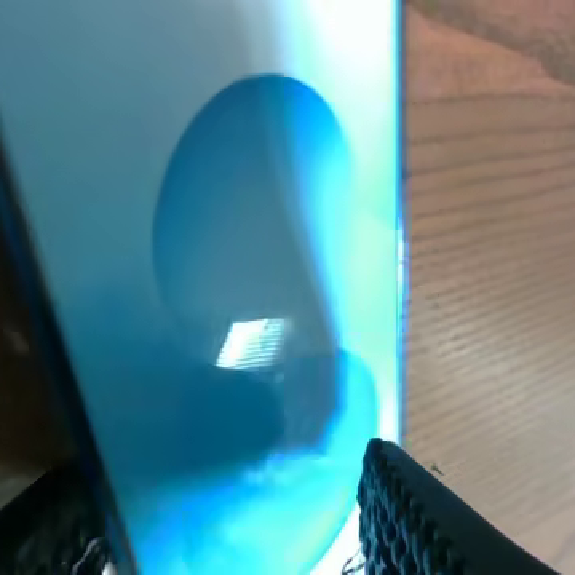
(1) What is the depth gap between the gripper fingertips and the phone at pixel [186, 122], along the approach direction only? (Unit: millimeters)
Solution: 7
